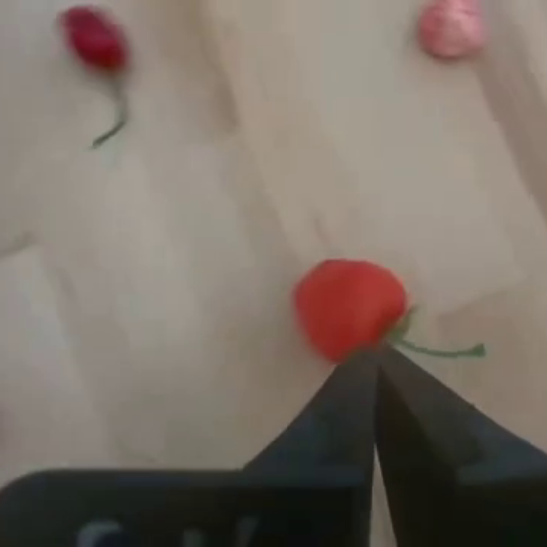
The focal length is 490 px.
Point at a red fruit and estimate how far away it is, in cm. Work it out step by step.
Position in the image: (351, 295)
Edges: (303, 326), (397, 279)
Apparent span = √((397 - 303)² + (326 - 279)²) = 105 px
Physical span ≈ 4.0 cm
Depth = focal length × physical span / apparent span = 490 × 4.0 / 105 = 18.7 cm
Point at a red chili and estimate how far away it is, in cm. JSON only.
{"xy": [94, 35], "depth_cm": 18.9}
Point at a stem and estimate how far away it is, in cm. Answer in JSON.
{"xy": [117, 91], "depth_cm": 20.3}
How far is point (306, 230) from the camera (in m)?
0.205
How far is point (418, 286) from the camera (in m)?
0.208
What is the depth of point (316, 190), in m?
0.208
